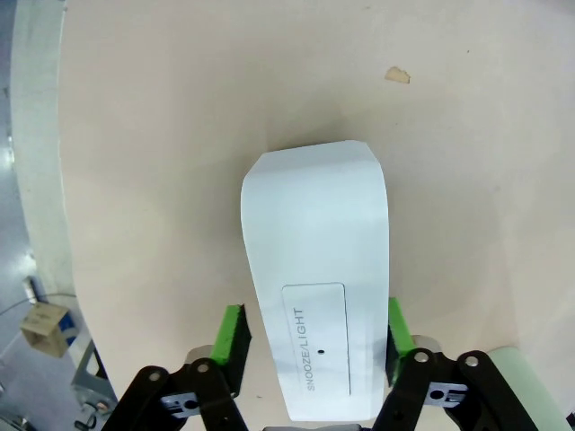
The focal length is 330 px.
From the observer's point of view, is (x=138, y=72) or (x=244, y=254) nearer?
(x=138, y=72)

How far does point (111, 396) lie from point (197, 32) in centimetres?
140.5

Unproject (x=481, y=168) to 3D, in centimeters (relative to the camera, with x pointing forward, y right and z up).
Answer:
(15.5, 10.6, 2.8)

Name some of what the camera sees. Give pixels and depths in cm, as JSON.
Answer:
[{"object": "white clock", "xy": [314, 216], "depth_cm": 9.7}]

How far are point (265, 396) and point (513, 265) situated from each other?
0.691 feet

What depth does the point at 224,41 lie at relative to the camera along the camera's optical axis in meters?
0.138

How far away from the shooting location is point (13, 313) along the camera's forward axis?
1.364 metres

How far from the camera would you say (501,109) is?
14.1 cm

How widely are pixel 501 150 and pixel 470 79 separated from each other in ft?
0.143

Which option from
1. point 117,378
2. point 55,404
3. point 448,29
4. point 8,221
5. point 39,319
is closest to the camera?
point 448,29

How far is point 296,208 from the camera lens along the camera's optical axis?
3.85 inches

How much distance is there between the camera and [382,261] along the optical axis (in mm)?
101

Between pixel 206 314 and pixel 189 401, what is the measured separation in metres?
0.112

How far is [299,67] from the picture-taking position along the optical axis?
5.58 inches

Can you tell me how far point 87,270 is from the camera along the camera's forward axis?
0.646ft

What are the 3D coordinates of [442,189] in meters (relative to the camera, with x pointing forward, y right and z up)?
(0.162, 0.083, 0.016)

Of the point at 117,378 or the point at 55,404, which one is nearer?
the point at 117,378

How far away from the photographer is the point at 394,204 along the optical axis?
167 millimetres
